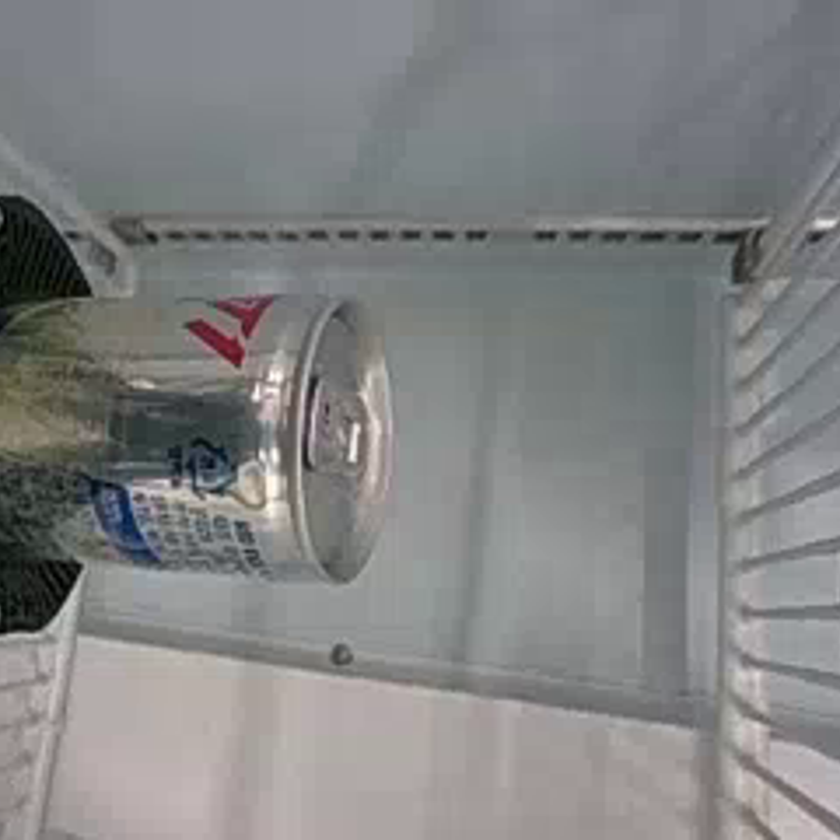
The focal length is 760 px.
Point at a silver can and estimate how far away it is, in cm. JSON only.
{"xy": [152, 439], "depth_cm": 13.0}
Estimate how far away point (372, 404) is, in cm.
15.5
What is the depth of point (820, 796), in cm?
27.1
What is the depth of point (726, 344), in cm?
30.0
